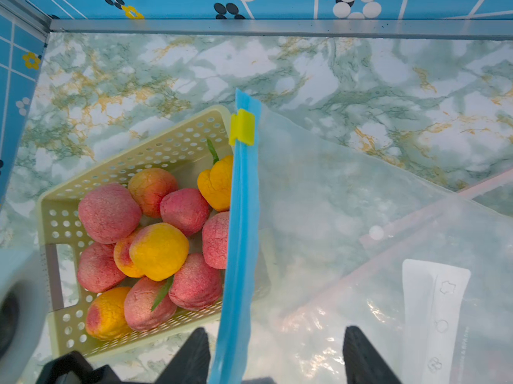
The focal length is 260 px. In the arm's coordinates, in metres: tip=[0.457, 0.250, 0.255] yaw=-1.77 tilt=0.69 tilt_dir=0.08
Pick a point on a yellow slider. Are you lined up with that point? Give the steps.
Yellow slider: pixel (242, 128)
Where the gripper would land, going straight down: (313, 277)
Gap right in the image ≈ -0.012 m
Gap up in the image ≈ 0.079 m
Image right, in the arm's axes = (cos(yaw), sin(yaw)) = (cos(-1.77), sin(-1.77)) = (-0.198, -0.980)
Image up, in the arm's axes = (-sin(yaw), cos(yaw)) = (0.980, -0.198)
Move = gap right × image right + gap up × image up = -0.012 × (-0.198, -0.980) + 0.079 × (0.980, -0.198) = (0.080, -0.004) m
Target = tip + move = (0.457, 0.250) + (0.080, -0.004) = (0.537, 0.246) m
Length of the move = √(0.080² + (-0.004)²) = 0.080 m
Lined up (within 0.02 m)? 0.080 ≥ 0.02, so no
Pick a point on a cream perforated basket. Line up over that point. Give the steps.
Cream perforated basket: pixel (61, 217)
Where the gripper would land, going straight down: (313, 277)
Gap right in the image ≈ -0.352 m
Gap up in the image ≈ 0.071 m
Image right, in the arm's axes = (cos(yaw), sin(yaw)) = (cos(-1.77), sin(-1.77)) = (-0.198, -0.980)
Image up, in the arm's axes = (-sin(yaw), cos(yaw)) = (0.980, -0.198)
Move = gap right × image right + gap up × image up = -0.352 × (-0.198, -0.980) + 0.071 × (0.980, -0.198) = (0.139, 0.331) m
Target = tip + move = (0.457, 0.250) + (0.139, 0.331) = (0.596, 0.581) m
Length of the move = √(0.139² + 0.331²) = 0.359 m
Already lined up (within 0.02 m)? 0.359 ≥ 0.02, so no
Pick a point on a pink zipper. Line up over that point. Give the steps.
Pink zipper: pixel (485, 185)
Where the gripper would land, going straight down: (313, 277)
Gap right in the image ≈ 0.197 m
Gap up in the image ≈ 0.100 m
Image right, in the arm's axes = (cos(yaw), sin(yaw)) = (cos(-1.77), sin(-1.77)) = (-0.198, -0.980)
Image up, in the arm's axes = (-sin(yaw), cos(yaw)) = (0.980, -0.198)
Move = gap right × image right + gap up × image up = 0.197 × (-0.198, -0.980) + 0.100 × (0.980, -0.198) = (0.059, -0.213) m
Target = tip + move = (0.457, 0.250) + (0.059, -0.213) = (0.516, 0.037) m
Length of the move = √(0.059² + (-0.213)²) = 0.221 m
Already lined up (within 0.02 m)? 0.221 ≥ 0.02, so no
